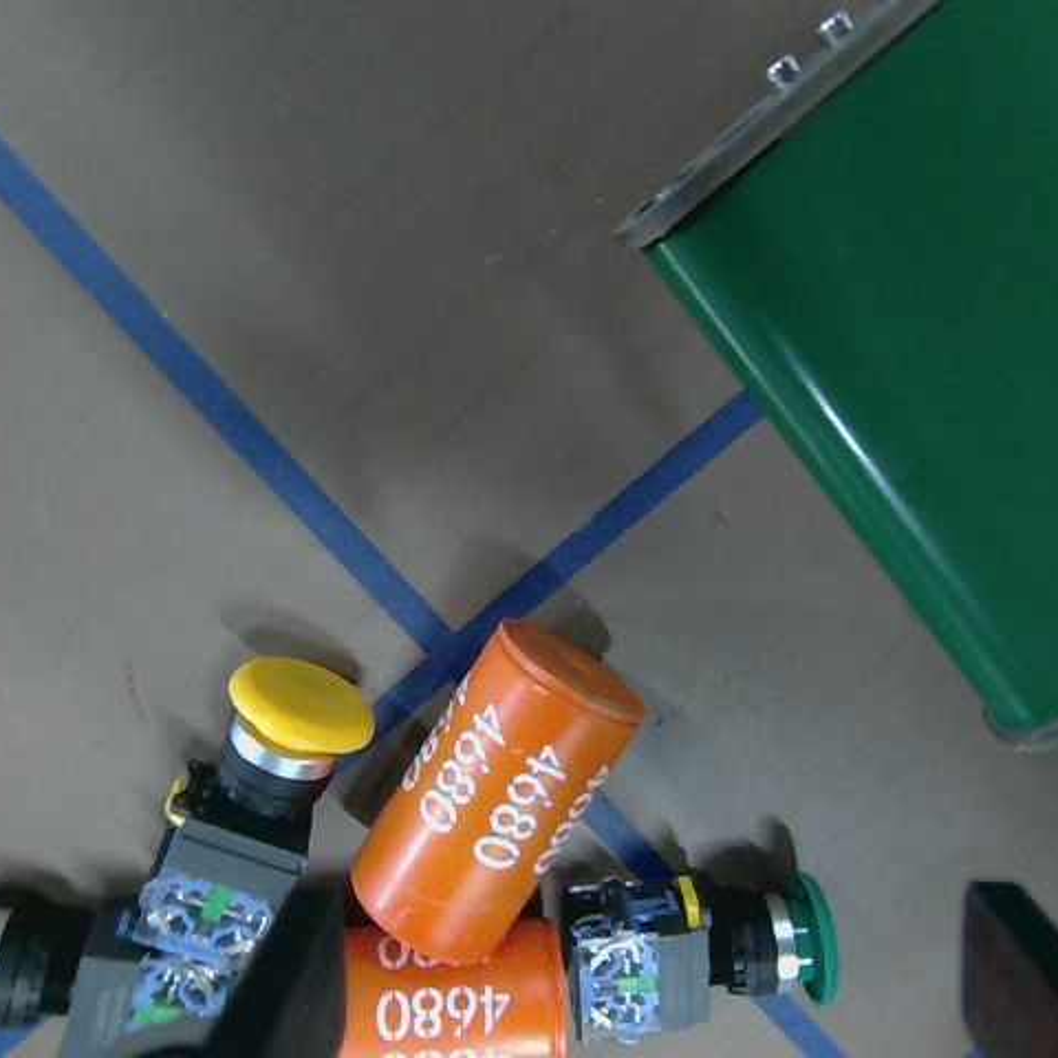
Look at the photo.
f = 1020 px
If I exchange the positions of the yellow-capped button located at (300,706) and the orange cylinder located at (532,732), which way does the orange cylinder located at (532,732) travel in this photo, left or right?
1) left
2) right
1
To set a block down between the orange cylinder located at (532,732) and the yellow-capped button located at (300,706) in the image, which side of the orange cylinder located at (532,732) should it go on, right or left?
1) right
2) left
2
